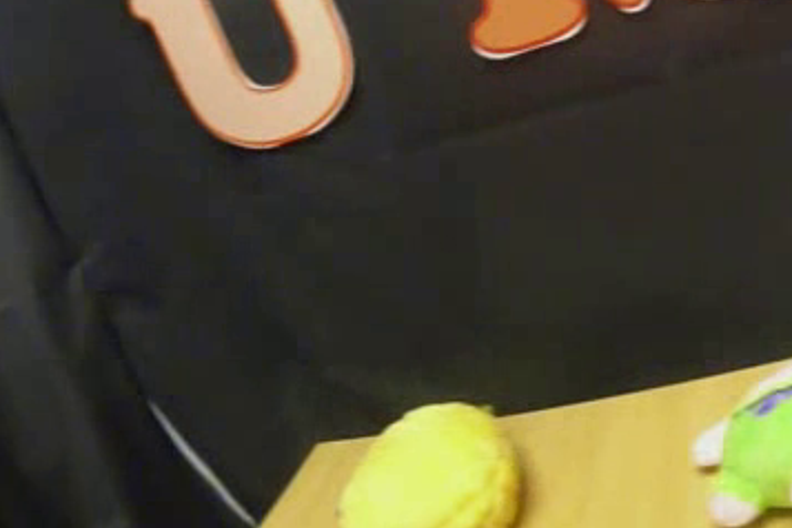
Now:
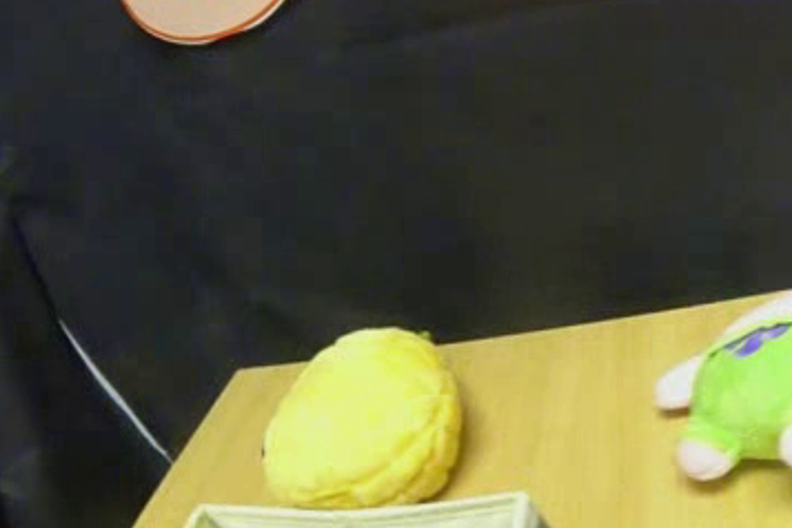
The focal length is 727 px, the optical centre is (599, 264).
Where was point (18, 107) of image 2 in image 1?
[99, 203]
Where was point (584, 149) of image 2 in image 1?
[624, 230]
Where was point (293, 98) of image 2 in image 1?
[356, 194]
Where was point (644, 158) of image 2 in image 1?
[680, 235]
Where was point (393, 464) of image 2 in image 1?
[455, 520]
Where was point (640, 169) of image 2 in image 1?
[677, 245]
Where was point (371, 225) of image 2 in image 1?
[435, 307]
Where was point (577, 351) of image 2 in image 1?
[628, 417]
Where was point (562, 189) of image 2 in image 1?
[607, 268]
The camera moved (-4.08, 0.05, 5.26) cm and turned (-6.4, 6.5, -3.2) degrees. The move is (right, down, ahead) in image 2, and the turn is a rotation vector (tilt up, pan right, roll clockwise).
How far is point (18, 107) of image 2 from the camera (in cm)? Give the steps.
Same point in image 1: (99, 203)
Lens distortion: too large to triangulate
Depth by eye ≈ 72.3 cm
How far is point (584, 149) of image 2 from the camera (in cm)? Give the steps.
Same point in image 1: (624, 230)
Lens distortion: too large to triangulate
Depth by eye ≈ 69.8 cm
